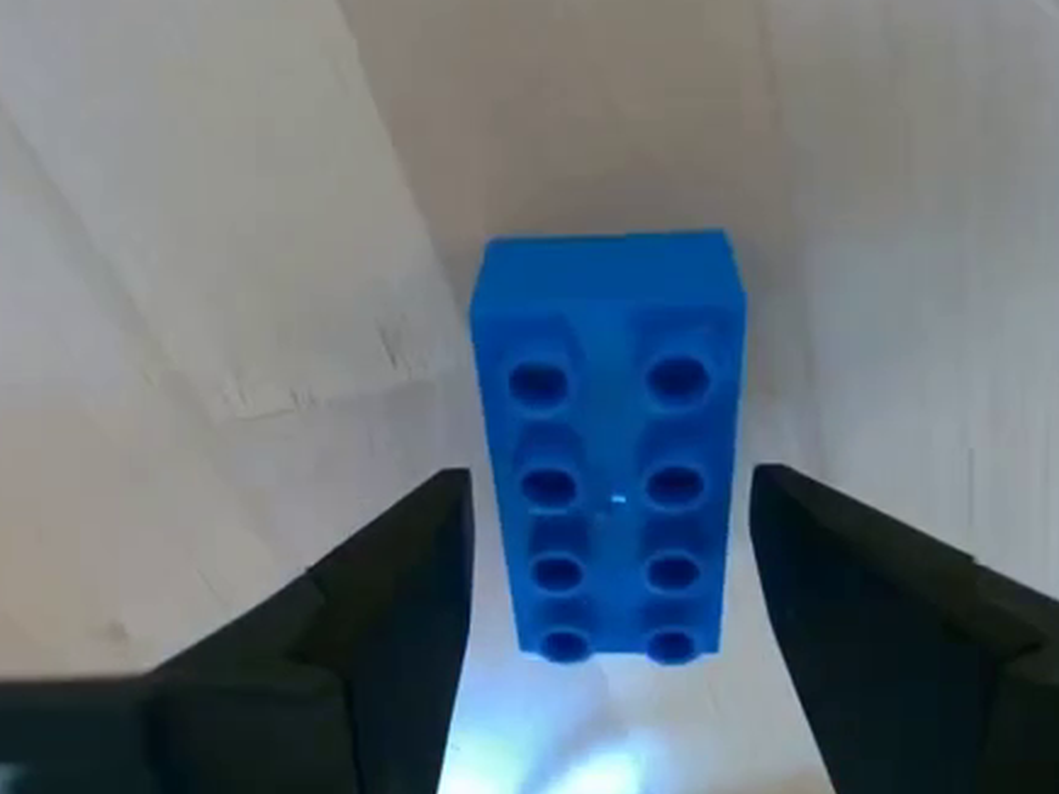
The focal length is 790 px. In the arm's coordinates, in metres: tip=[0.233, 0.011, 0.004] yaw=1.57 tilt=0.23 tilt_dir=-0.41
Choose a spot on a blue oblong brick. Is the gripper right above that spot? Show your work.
Blue oblong brick: at (607, 483)
Where the gripper would land: (616, 515)
Error right in the picture ≈ -0.002 m
Error up in the picture ≈ 0.008 m
Picture right, in the arm's axes = (cos(yaw), sin(yaw)) = (cos(1.57), sin(1.57)) = (0.001, 1.000)
Picture up, in the arm's axes = (-sin(yaw), cos(yaw)) = (-1.000, 0.001)
Move = error right × picture right + error up × picture up = -0.002 × (0.001, 1.000) + 0.008 × (-1.000, 0.001) = (-0.008, -0.002) m
Goal = tip + move = (0.233, 0.011) + (-0.008, -0.002) = (0.225, 0.009) m
Length of the move = √((-0.008)² + (-0.002)²) = 0.008 m
Lined up (within 0.02 m)? 0.008 < 0.02, so yes
